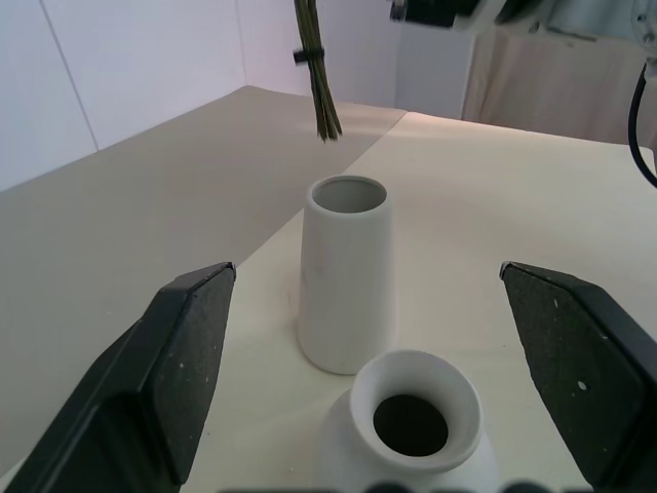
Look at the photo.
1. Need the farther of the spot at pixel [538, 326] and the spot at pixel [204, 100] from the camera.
The spot at pixel [204, 100]
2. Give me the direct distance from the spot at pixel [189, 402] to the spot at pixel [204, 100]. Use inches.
34 inches
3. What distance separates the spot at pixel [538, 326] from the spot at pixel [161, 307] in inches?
3 inches
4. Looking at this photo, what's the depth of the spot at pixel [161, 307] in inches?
3 inches
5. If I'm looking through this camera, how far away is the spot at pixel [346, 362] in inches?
12 inches
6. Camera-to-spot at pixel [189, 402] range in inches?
3 inches
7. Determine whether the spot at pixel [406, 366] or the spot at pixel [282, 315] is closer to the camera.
The spot at pixel [406, 366]
